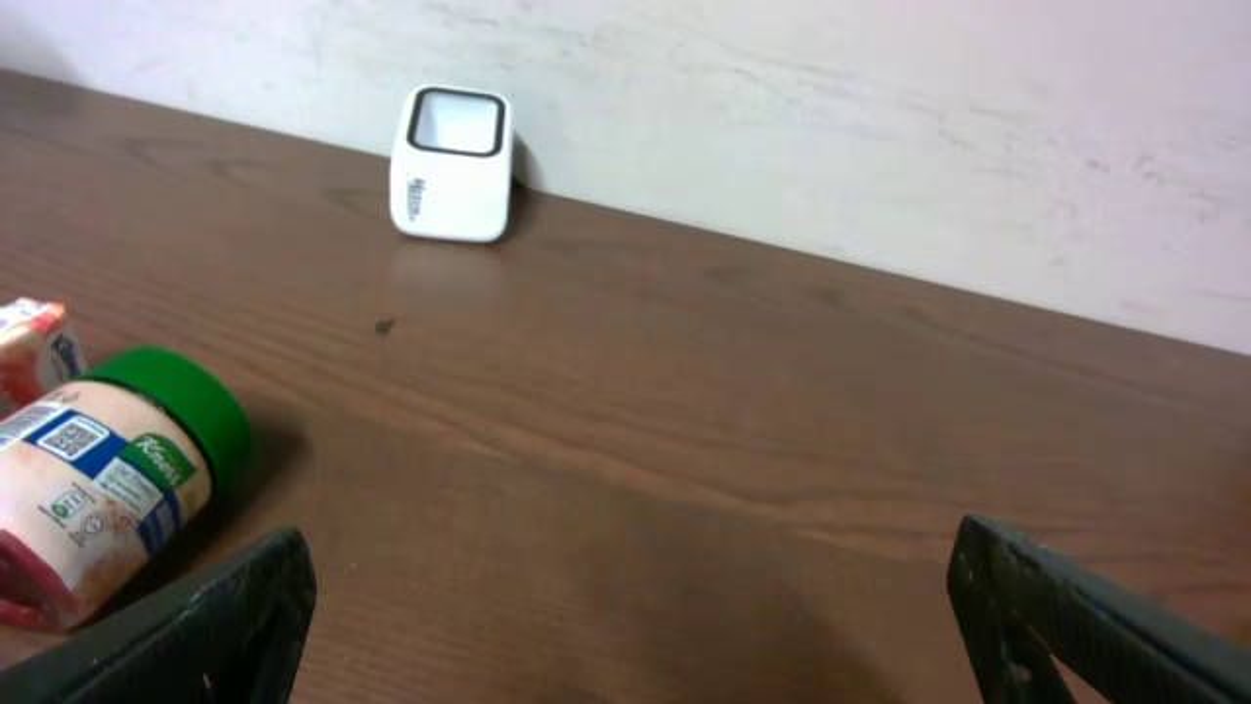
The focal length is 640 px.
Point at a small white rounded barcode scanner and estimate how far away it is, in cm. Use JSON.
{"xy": [454, 135], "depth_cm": 49.4}
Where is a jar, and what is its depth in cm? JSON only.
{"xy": [124, 448], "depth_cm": 21.0}
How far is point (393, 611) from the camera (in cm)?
24.2
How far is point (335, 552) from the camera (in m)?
0.259
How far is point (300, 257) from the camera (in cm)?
43.9
